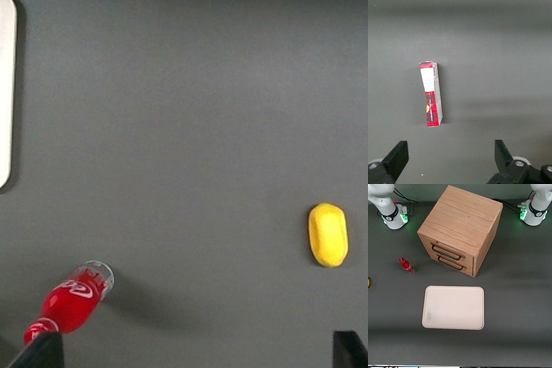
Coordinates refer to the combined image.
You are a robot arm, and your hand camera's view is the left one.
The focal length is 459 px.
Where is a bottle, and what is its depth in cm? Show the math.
Pixel: (74, 300)
Edges: (52, 290), (84, 323)
Apparent span = √((84 - 52)² + (323 - 290)²) = 46 px
Actual span ≈ 5.2 cm
Distance = focal length × actual span / apparent span = 459 × 5.2 / 46 = 51.9 cm
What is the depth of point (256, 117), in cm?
59.8
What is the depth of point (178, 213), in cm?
61.4
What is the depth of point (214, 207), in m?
0.612
